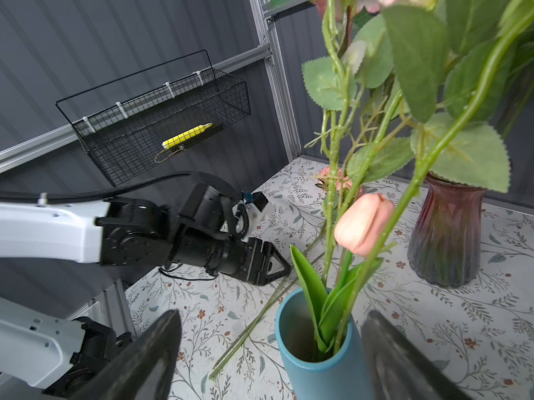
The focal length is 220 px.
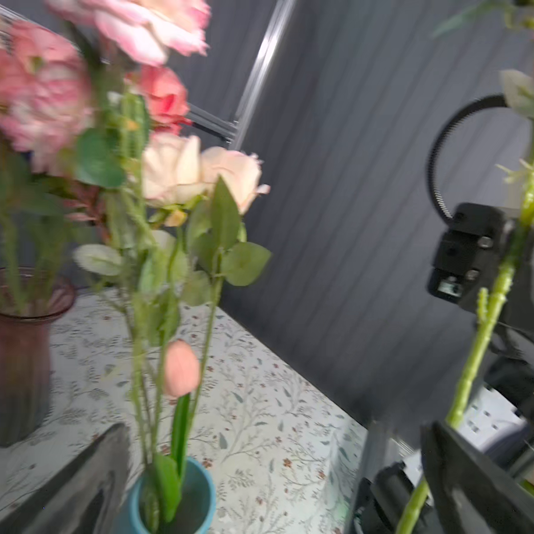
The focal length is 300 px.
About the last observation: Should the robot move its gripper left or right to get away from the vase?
Right.
